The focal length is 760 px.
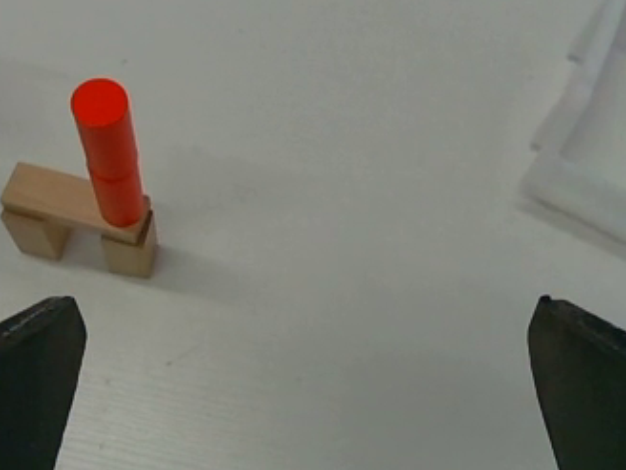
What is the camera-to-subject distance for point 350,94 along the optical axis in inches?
20.64

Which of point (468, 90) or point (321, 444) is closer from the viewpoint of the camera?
point (321, 444)

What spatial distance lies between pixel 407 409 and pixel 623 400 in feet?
1.139

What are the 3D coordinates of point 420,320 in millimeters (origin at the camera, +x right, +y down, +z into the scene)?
(66, 52, 465)

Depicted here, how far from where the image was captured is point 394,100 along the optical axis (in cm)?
52.7

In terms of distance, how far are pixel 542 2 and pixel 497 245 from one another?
21.5cm

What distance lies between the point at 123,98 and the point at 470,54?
0.316 meters

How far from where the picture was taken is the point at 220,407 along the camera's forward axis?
429mm

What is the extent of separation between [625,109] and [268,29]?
26.7 cm

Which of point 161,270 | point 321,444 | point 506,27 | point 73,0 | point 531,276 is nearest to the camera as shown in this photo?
point 321,444

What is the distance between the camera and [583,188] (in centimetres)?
47.5

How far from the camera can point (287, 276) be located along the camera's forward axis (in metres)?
0.465

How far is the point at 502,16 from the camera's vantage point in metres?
0.569

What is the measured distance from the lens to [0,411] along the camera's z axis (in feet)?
0.370

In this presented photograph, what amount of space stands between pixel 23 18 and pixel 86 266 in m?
0.193

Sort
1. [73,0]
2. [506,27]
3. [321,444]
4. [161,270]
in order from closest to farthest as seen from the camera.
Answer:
[321,444], [161,270], [73,0], [506,27]

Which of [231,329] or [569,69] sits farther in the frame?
[569,69]

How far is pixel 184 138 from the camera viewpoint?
0.493m

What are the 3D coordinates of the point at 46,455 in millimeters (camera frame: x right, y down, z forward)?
(-47, 39, 132)

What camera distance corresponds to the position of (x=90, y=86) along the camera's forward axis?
1.032 ft

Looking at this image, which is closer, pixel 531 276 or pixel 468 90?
pixel 531 276

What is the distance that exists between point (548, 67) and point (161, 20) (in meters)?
0.286

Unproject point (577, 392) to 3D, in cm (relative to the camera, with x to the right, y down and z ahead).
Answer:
(4.3, 2.5, 12.3)
